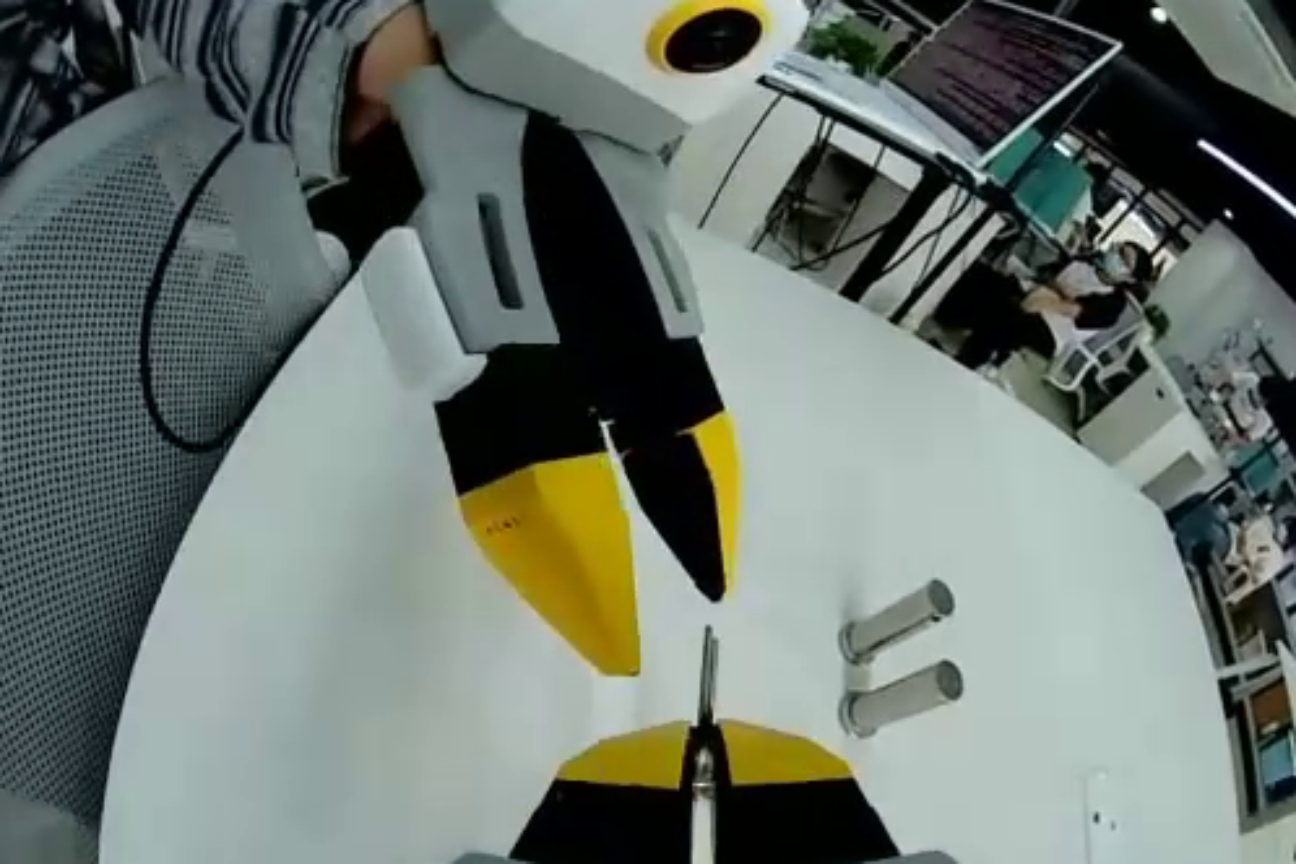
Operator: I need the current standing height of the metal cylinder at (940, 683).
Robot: 6.4 centimetres
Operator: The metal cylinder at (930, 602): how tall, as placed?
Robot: 6.4 centimetres
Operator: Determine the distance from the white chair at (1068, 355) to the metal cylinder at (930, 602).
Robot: 232.7 centimetres
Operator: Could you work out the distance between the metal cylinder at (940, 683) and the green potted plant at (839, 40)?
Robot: 334.9 centimetres
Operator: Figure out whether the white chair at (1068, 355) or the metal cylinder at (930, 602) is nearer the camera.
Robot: The metal cylinder
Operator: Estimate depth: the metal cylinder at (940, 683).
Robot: 20.2 centimetres
